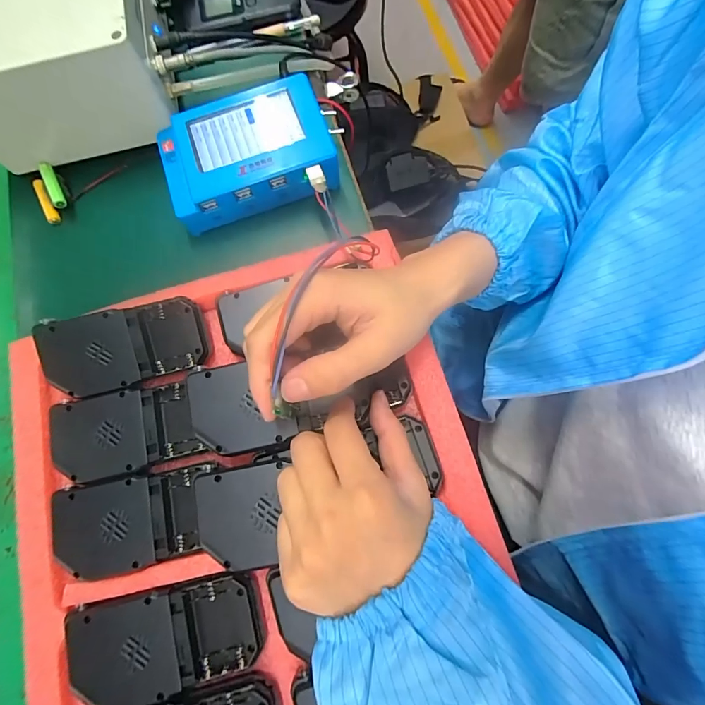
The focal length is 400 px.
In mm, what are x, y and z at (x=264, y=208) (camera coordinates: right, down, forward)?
(-77, -125, 337)

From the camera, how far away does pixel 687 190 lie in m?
0.209

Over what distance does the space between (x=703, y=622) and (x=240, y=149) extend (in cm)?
41.1

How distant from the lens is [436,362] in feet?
0.934

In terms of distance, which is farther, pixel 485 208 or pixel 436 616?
pixel 485 208

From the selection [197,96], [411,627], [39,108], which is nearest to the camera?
[411,627]

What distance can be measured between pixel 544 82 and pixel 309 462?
813 millimetres

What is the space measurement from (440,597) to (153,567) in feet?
0.598

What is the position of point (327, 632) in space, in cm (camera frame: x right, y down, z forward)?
(-1.3, 13.3, 20.0)

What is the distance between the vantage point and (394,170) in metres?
0.708

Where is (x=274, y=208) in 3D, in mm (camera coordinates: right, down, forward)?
(-69, -127, 343)

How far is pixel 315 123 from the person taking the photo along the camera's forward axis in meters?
0.319

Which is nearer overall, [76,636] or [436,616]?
[436,616]

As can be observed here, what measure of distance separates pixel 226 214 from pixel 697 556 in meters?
0.370

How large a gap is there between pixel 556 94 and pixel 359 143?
359 mm

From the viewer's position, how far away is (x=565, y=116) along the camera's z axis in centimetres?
35.3

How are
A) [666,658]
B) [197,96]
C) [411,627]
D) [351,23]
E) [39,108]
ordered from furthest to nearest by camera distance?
1. [351,23]
2. [197,96]
3. [39,108]
4. [666,658]
5. [411,627]

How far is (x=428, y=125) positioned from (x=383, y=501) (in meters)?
0.836

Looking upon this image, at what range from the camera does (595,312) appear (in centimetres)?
25.7

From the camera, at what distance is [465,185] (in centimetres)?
75.8

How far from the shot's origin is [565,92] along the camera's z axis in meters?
0.720

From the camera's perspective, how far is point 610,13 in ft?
1.940

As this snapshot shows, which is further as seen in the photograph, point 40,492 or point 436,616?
point 40,492
